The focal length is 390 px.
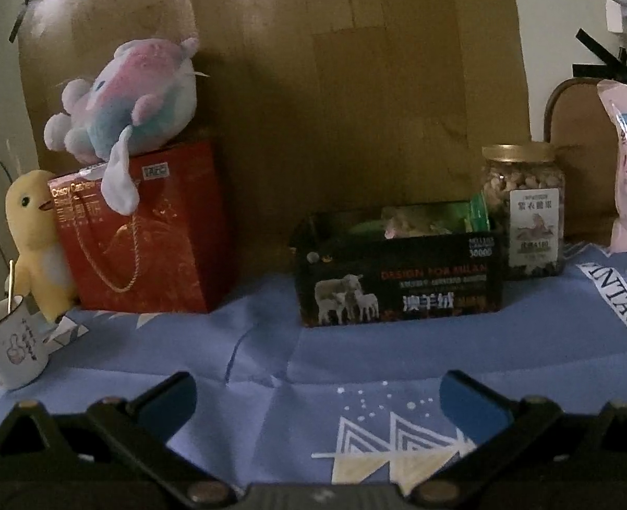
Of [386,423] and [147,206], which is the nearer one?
[386,423]

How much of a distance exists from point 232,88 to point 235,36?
2.76 inches

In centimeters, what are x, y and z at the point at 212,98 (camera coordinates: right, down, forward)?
(-13.2, -20.5, 46.6)

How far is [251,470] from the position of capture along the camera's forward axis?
0.222 metres

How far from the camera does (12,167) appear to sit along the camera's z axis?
0.556 meters

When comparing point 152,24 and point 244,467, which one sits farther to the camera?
point 152,24

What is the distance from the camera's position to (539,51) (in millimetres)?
379

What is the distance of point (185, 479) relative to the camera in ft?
0.196

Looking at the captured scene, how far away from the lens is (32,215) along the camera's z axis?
0.424 metres

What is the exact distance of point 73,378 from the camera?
1.120ft

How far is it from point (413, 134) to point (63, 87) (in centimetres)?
53.5

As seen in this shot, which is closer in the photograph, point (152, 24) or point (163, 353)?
point (163, 353)

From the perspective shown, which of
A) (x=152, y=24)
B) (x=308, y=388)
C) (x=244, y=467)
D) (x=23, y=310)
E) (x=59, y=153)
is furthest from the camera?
(x=59, y=153)

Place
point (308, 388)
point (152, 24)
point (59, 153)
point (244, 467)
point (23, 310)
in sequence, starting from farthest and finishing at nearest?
point (59, 153), point (152, 24), point (23, 310), point (308, 388), point (244, 467)

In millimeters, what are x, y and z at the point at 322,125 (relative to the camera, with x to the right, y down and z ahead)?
(11, -160, 461)

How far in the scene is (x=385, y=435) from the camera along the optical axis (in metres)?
0.234

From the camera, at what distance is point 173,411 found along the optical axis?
0.359 ft

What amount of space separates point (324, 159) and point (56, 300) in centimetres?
42.7

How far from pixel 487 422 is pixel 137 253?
0.419 m

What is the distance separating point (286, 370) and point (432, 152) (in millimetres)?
315

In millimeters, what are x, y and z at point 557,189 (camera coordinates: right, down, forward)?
(264, -75, 358)

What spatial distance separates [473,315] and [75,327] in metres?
0.474

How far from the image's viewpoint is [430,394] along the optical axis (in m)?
0.260
